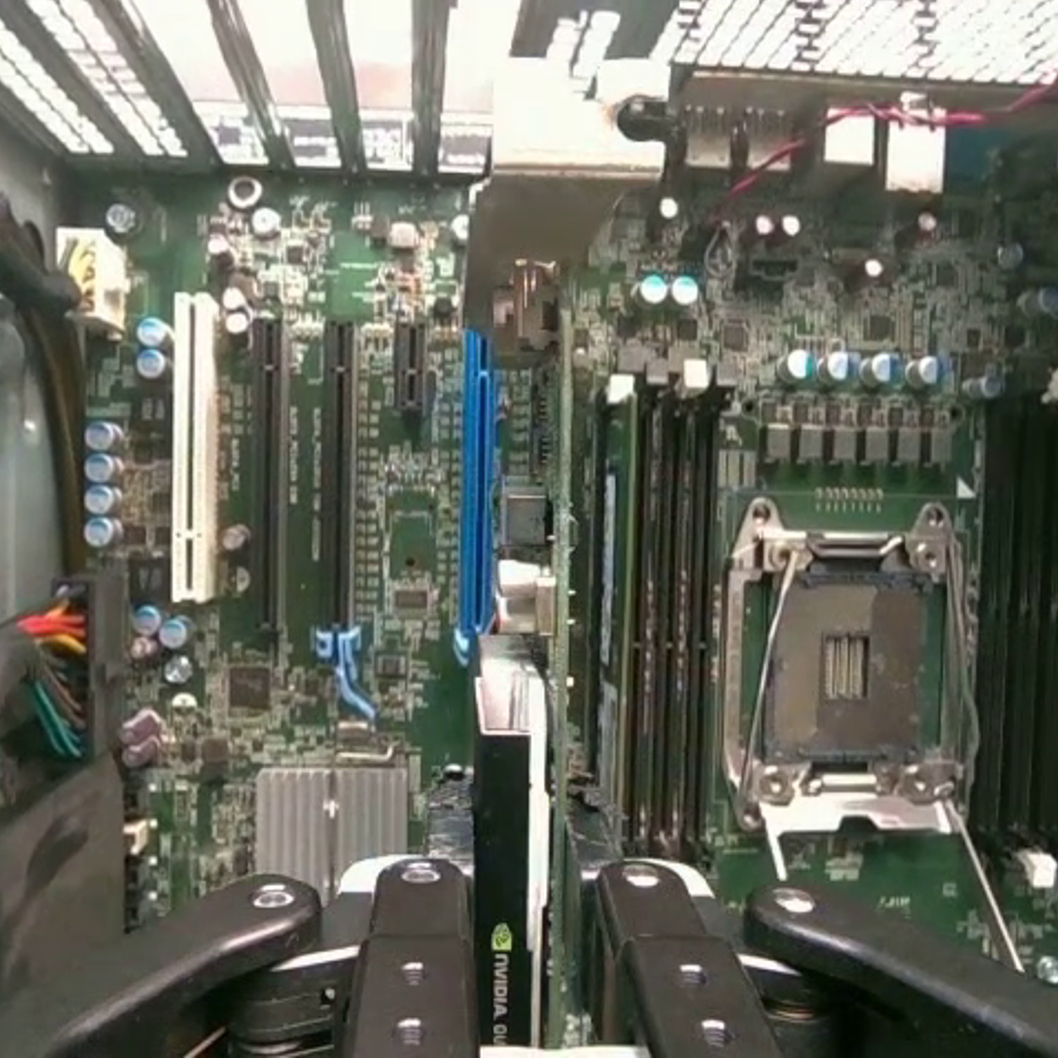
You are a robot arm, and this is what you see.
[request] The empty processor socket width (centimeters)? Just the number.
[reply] 4.9
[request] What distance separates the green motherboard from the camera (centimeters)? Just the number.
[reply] 26.2
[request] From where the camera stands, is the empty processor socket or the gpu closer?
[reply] gpu
